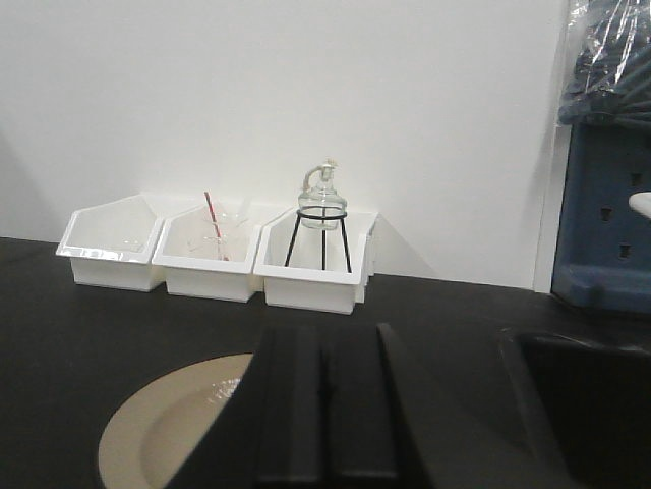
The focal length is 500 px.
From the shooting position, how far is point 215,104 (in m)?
0.925

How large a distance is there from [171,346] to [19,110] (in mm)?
695

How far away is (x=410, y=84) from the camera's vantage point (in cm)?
84.7

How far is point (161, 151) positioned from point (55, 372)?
52.0cm

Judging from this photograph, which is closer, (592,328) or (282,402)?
(282,402)

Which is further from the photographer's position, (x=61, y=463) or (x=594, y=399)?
(x=594, y=399)

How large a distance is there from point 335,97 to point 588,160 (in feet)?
1.374

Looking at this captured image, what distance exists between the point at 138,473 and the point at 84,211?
1.928 ft

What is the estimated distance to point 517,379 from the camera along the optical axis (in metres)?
0.566

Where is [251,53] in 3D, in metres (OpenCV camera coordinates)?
(-0.128, -0.310, 0.891)

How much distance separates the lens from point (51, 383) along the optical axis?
0.523 metres

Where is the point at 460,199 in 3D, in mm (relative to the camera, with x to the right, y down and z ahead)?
(234, -52, 870)

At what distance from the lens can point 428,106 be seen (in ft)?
2.784

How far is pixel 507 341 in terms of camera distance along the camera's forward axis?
0.661 meters

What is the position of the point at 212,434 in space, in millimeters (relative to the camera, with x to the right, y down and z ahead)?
(-18, 33, 81)

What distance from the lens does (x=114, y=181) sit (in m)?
1.003

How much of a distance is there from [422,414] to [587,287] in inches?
29.92

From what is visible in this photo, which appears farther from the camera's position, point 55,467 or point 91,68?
point 91,68

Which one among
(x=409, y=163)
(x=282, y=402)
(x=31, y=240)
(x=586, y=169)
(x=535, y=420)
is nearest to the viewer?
(x=282, y=402)

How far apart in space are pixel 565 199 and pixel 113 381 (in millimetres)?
701

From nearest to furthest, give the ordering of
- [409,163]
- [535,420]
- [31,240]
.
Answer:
[535,420], [409,163], [31,240]

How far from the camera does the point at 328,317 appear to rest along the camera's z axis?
27.94 inches

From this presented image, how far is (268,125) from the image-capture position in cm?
91.4
